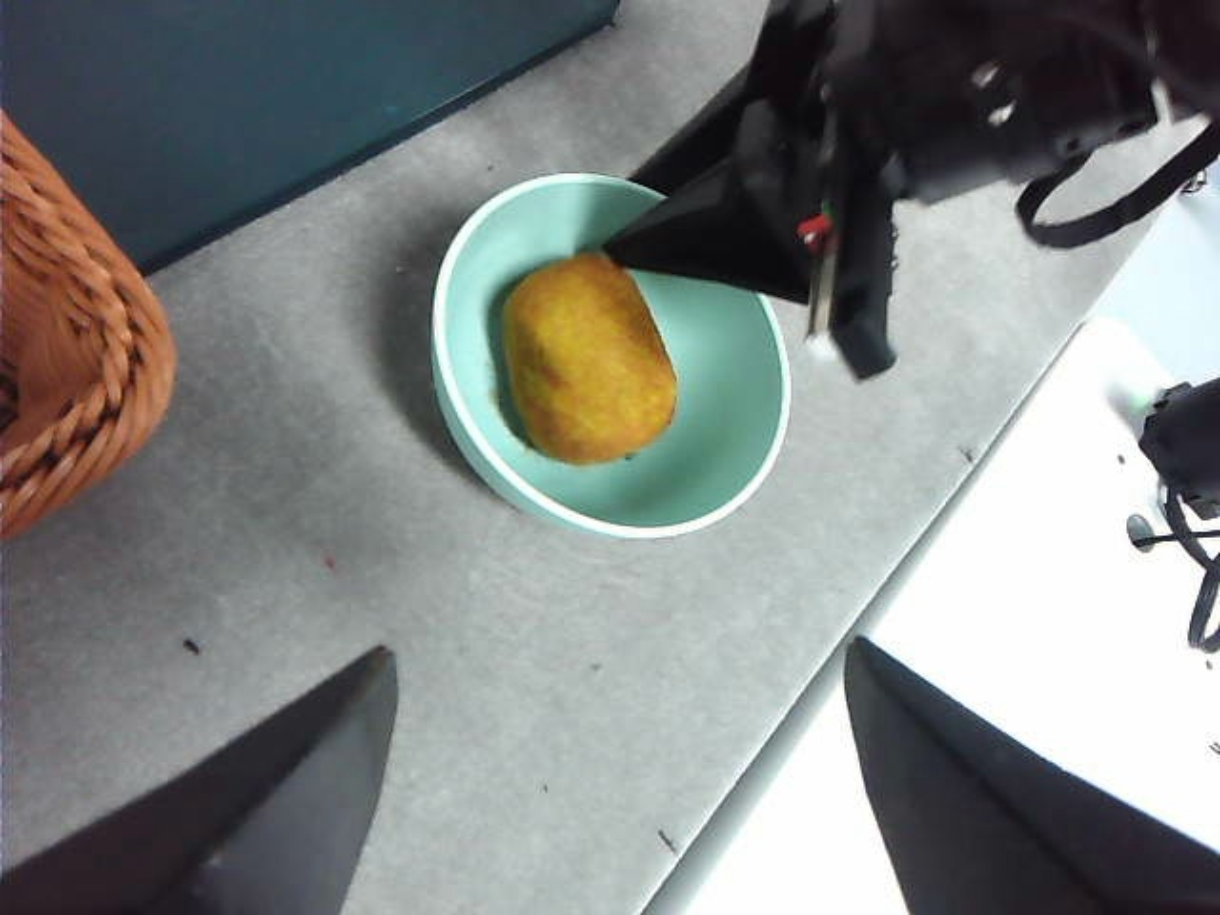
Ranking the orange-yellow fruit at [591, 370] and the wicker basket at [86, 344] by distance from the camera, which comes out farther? The orange-yellow fruit
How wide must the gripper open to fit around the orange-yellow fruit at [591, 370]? 5.2 centimeters
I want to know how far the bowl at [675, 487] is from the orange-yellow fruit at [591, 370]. 5.2 centimeters
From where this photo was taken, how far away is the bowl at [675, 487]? 29.7 centimeters
